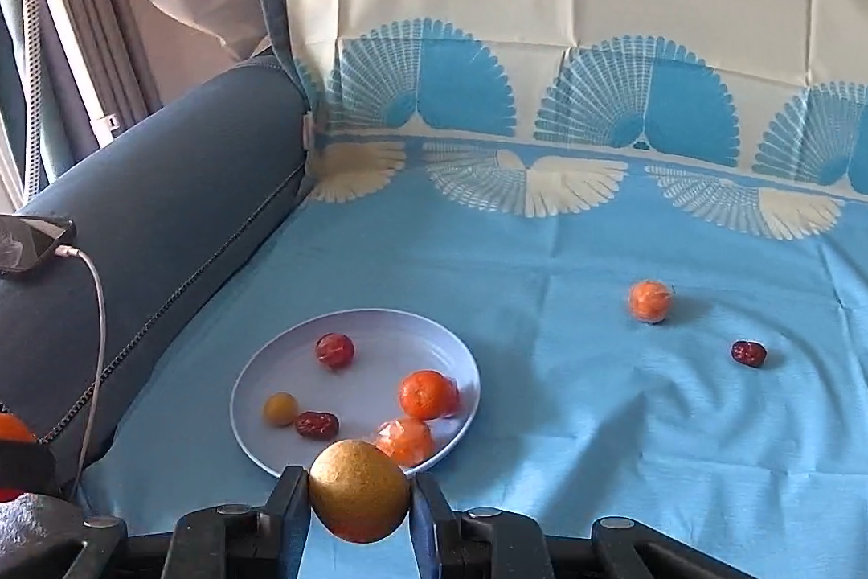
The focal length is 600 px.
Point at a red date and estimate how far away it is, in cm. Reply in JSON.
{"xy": [314, 423], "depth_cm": 44.5}
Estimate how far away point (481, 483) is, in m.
0.401
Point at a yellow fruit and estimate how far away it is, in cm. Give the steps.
Position in the image: (358, 488)
Opposite edges: (324, 524), (390, 458)
Size in the image = sqrt((390 - 324)^2 + (524 - 458)^2) = 93 px
Actual size: about 2.0 cm
Depth = focal length * actual size / size in the image = 600 * 2.0 / 93 = 12.9 cm
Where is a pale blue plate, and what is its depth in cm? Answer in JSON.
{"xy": [395, 343], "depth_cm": 51.7}
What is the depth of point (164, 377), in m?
0.510
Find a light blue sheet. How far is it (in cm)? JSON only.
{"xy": [845, 470], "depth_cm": 32.8}
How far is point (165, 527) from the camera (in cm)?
41.1
